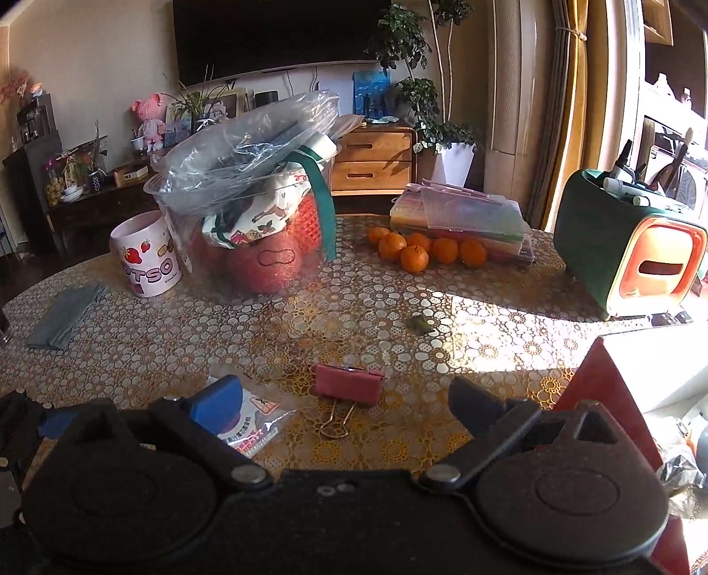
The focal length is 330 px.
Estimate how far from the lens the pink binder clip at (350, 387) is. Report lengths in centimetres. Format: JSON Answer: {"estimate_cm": 24.3}
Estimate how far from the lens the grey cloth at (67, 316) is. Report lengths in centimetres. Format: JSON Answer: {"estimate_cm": 34.0}
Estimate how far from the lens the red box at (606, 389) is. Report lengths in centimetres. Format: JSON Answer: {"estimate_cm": 12.9}
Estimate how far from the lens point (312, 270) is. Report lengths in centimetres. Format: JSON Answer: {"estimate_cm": 39.9}
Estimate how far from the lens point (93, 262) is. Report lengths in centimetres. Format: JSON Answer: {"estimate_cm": 48.1}
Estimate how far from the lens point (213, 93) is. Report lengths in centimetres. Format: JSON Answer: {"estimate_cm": 147.9}
